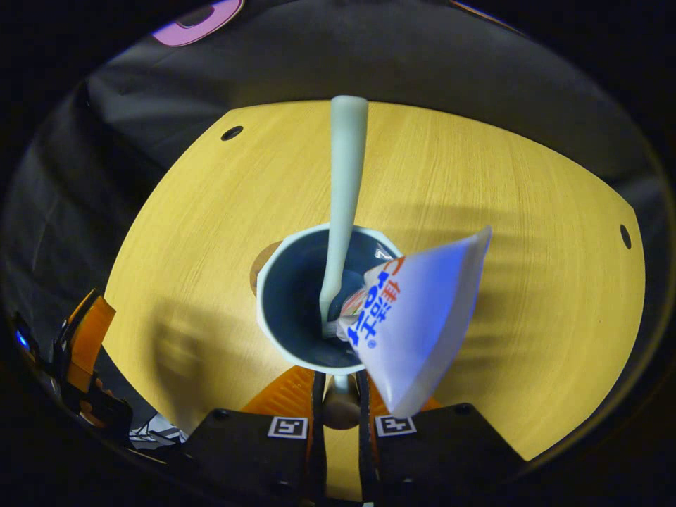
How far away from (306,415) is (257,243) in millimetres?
242

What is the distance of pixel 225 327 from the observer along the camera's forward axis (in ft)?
0.79

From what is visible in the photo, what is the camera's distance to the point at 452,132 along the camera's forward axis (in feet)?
0.98

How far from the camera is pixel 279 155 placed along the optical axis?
338mm

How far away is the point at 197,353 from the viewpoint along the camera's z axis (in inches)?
9.19

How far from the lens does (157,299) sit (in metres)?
0.28

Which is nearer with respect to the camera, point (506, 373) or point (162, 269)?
point (506, 373)

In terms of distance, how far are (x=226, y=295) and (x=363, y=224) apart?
196 mm

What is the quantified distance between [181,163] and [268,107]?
10.47 inches

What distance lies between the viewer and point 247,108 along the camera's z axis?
1.510 feet

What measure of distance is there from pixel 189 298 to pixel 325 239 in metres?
0.27

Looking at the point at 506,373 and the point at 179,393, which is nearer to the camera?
the point at 506,373

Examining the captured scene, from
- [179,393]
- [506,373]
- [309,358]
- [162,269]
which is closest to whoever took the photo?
[309,358]

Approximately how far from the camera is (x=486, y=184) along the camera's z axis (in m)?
0.25

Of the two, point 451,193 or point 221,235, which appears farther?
point 221,235

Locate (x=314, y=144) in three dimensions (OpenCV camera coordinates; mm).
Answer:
(-39, -206, 334)

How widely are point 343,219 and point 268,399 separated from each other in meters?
0.10

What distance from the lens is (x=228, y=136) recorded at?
1.358 feet

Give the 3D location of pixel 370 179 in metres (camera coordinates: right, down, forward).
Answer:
(0.043, -0.112, 0.285)

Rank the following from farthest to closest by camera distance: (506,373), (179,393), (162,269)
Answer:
(162,269) > (179,393) > (506,373)

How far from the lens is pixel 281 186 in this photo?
30.7 centimetres

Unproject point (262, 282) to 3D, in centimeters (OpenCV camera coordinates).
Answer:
(-3.6, 1.5, 10.1)

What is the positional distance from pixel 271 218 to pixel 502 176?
1.119ft
